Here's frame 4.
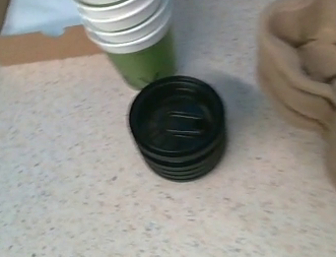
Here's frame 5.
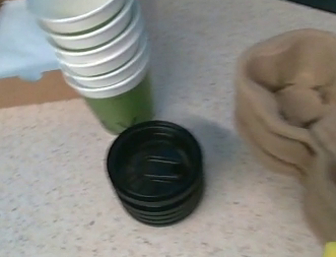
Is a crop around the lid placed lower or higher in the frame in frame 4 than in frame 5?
Higher.
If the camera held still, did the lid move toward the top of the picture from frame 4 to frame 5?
No.
